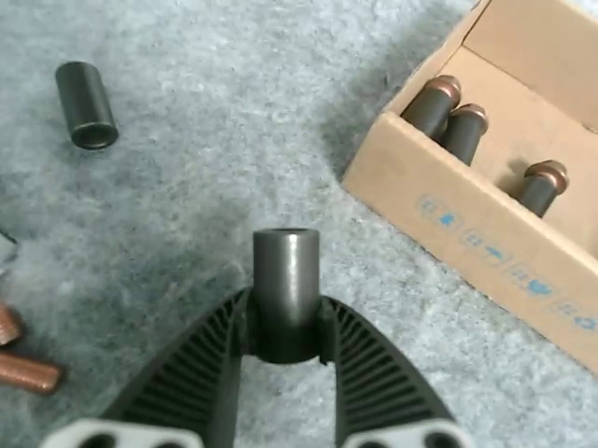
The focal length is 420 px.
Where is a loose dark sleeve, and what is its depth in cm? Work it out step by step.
Location: (87, 105)
Opposite edges: (71, 61), (98, 149)
Span in the image = √((98 − 71)² + (149 − 61)²) = 92 px
True span ≈ 3.8 cm
Depth = focal length × true span / span in the image = 420 × 3.8 / 92 = 17.3 cm
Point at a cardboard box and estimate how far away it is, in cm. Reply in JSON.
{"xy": [467, 225], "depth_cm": 16.5}
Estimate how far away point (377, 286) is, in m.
0.179
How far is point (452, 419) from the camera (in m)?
0.079
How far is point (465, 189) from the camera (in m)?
0.154
